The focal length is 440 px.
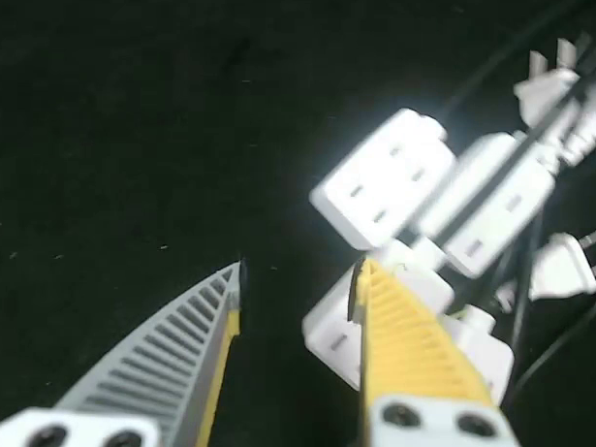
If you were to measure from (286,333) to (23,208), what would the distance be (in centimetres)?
10.4

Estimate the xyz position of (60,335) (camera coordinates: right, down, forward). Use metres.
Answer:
(-0.083, 0.039, 0.153)

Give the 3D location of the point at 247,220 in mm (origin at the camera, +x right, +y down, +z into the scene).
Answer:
(-19, -1, 168)

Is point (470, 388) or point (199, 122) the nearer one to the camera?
point (470, 388)

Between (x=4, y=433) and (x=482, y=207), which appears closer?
(x=4, y=433)

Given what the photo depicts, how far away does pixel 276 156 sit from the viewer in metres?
0.171

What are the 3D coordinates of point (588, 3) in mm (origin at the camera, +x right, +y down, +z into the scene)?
(133, -100, 201)

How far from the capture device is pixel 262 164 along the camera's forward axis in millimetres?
170

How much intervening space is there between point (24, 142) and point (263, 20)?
0.099m

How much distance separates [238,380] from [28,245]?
0.089 metres

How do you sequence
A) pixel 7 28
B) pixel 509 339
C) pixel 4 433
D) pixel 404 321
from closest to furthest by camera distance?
pixel 4 433
pixel 404 321
pixel 7 28
pixel 509 339

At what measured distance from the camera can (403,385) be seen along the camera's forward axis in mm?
86

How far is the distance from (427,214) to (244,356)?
0.279 ft

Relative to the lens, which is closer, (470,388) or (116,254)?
(470,388)

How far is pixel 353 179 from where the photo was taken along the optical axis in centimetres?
15.6

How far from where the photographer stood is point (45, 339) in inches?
5.99

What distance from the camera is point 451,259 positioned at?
0.168 meters

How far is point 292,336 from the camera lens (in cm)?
16.8

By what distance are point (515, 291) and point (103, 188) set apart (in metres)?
0.168

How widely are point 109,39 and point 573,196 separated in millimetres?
199

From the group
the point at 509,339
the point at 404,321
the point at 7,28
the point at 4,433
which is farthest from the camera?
the point at 509,339

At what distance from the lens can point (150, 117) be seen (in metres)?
0.163

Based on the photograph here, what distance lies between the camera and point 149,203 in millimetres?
161
